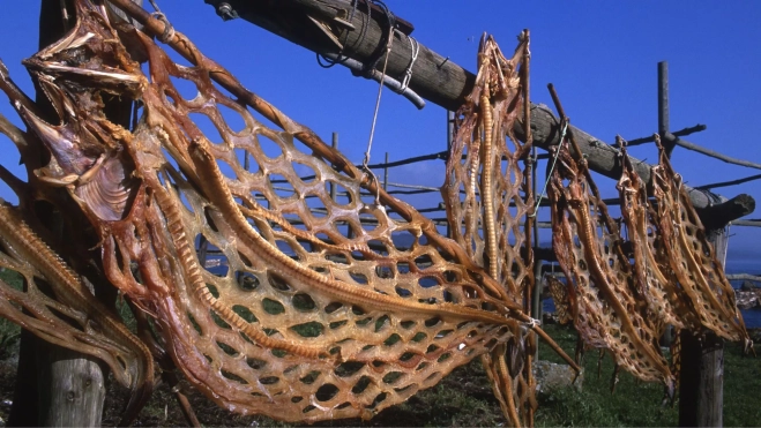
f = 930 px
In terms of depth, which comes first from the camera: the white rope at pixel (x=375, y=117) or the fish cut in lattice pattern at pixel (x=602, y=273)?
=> That's the white rope.
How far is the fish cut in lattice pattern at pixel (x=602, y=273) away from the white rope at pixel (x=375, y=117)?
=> Just about 1216 mm.
